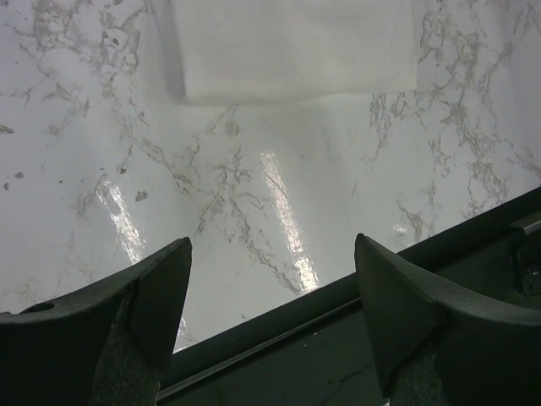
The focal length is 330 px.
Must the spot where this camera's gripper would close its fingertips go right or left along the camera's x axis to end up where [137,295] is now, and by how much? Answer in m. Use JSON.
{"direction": "left", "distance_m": 0.037}

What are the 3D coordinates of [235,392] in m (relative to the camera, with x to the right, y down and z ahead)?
(-0.037, 0.175, 0.305)

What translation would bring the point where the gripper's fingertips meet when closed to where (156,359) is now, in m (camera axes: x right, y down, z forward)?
(-0.037, 0.032, -0.043)

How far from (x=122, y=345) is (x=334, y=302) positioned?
27.5 cm

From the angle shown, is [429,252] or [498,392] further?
[429,252]

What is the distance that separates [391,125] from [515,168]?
0.169 metres

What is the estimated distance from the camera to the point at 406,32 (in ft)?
0.911

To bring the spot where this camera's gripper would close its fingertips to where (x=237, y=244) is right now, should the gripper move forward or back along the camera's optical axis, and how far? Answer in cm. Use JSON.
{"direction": "forward", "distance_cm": 14.5}

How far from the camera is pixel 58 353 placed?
0.194ft

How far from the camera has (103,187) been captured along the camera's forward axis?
0.259 metres

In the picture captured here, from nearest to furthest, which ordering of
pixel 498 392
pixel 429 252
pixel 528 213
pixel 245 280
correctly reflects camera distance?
pixel 498 392 → pixel 245 280 → pixel 429 252 → pixel 528 213

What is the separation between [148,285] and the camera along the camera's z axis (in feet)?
0.324

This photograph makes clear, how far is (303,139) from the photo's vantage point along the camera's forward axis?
0.982 ft

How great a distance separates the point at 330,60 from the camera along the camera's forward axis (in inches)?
10.27

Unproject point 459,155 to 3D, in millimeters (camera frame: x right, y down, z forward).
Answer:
(195, -52, 347)

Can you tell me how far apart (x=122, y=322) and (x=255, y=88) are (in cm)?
20.2

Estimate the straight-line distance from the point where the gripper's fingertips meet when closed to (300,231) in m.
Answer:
0.162

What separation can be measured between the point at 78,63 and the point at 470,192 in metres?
0.388

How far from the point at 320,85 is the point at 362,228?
143mm

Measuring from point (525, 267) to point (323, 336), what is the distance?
25.3 cm

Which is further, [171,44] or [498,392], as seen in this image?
[171,44]

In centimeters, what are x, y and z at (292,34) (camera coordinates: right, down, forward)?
(1.3, -12.9, 25.0)

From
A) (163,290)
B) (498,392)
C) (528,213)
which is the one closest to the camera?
(498,392)

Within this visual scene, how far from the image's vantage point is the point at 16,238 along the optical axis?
24.7 centimetres

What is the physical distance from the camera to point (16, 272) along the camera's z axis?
0.820ft

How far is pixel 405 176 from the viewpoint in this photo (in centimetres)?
33.3

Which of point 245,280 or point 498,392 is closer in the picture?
point 498,392
